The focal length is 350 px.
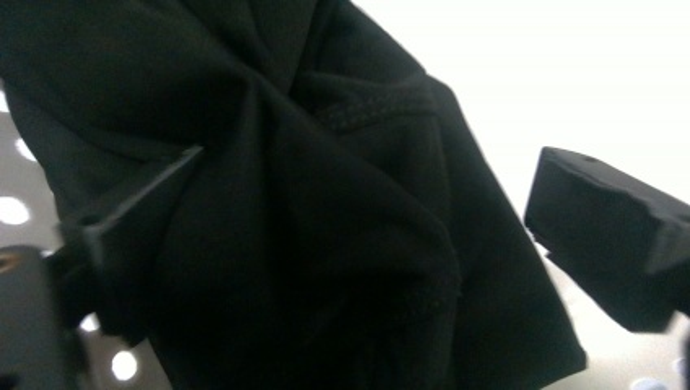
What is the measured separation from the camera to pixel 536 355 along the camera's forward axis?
97 millimetres

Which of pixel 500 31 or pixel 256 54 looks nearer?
pixel 256 54

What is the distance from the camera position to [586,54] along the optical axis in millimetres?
113

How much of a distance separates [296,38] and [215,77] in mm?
23

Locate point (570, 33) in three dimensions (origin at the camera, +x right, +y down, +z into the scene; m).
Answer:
(0.072, -0.052, 0.112)

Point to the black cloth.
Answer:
(326, 244)

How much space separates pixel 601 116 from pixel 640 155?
18mm

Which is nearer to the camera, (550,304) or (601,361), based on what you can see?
(550,304)

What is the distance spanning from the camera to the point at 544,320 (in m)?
0.10

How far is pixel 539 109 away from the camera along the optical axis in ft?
0.38

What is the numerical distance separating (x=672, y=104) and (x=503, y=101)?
0.184ft

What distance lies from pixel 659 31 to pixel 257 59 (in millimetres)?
126

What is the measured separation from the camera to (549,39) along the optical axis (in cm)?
11.2

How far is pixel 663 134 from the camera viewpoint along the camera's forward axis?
0.12m

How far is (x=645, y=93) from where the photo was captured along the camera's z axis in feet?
0.38

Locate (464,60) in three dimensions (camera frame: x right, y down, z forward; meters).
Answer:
(0.038, -0.043, 0.113)

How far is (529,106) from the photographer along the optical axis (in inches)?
4.55
